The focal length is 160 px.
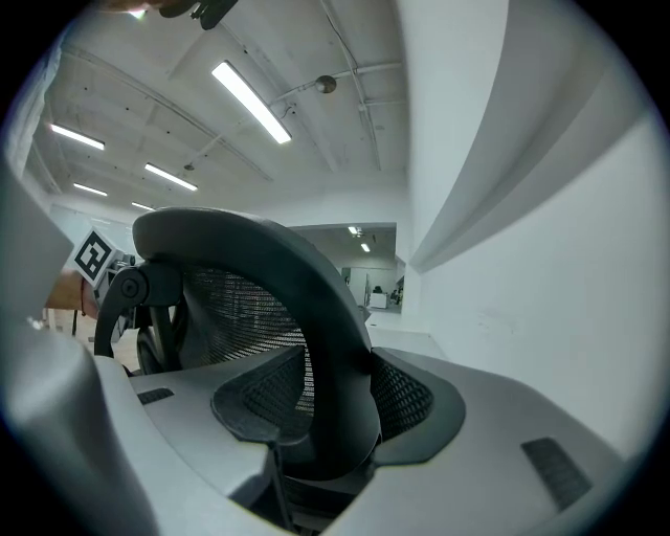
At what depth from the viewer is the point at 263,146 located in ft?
7.12

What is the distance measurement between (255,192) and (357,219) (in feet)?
8.92

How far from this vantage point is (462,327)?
620 millimetres

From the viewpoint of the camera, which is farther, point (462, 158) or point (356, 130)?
point (356, 130)

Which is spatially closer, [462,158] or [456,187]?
[462,158]

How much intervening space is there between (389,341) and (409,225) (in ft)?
5.64

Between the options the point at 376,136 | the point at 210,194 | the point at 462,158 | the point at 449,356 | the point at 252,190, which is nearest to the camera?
the point at 462,158

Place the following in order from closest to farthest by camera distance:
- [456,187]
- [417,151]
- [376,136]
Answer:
[456,187] < [417,151] < [376,136]

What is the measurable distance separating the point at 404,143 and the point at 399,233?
1277 millimetres

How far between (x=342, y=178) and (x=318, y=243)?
134.61 inches

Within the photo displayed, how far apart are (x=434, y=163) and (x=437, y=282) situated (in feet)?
2.92

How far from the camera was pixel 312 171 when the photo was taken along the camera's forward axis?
9.285 feet

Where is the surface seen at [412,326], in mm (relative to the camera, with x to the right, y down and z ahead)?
(785, 560, 1447)

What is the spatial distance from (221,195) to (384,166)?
15.055 ft

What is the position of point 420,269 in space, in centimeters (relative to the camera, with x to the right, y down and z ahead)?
(107.4, -1.2, 184.5)

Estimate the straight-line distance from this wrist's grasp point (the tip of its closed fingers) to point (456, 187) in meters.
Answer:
0.64

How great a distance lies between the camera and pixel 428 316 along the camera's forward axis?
4.257 feet

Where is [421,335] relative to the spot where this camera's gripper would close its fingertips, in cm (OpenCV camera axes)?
(70.1, 46.9, 101.7)

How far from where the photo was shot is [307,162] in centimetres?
259.2

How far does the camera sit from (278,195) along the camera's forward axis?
3099 millimetres

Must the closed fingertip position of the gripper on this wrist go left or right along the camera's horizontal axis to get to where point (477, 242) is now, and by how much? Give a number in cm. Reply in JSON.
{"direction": "right", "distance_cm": 62.2}

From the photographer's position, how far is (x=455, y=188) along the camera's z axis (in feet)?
1.44

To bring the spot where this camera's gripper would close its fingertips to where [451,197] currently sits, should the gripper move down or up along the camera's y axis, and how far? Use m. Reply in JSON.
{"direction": "up", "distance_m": 0.332}

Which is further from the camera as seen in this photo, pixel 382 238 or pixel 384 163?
pixel 382 238

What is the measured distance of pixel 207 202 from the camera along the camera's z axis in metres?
4.07

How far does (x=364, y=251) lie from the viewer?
559.0 cm

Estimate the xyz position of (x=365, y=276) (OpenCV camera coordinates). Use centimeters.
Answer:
(109.4, 22.7, 550.9)
